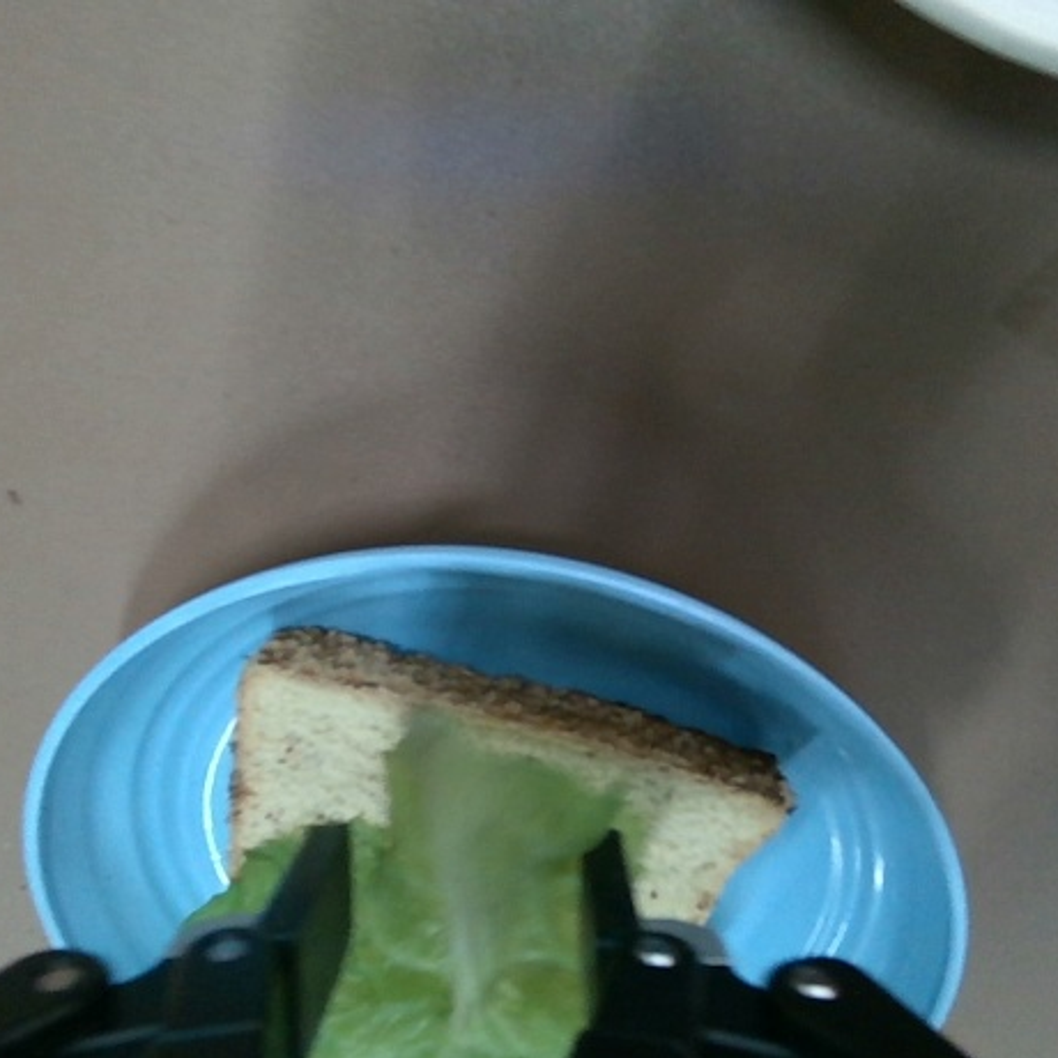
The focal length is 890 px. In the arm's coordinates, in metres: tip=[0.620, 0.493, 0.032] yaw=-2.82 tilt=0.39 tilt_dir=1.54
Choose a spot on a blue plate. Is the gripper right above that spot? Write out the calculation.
Blue plate: pixel (856, 884)
Going straight down, the gripper lands at: (469, 879)
Gap right in the image ≈ 0.077 m
Gap up in the image ≈ -0.018 m
Image right, in the arm's axes = (cos(yaw), sin(yaw)) = (cos(-2.82), sin(-2.82)) = (-0.949, -0.316)
Image up, in the arm's axes = (-sin(yaw), cos(yaw)) = (0.316, -0.949)
Move = gap right × image right + gap up × image up = 0.077 × (-0.949, -0.316) + (-0.018) × (0.316, -0.949) = (-0.079, -0.007) m
New position = tip + move = (0.620, 0.493) + (-0.079, -0.007) = (0.541, 0.486) m
Distance to move = √((-0.079)² + (-0.007)²) = 0.079 m
Lined up (within 0.02 m)? 0.079 ≥ 0.02, so no
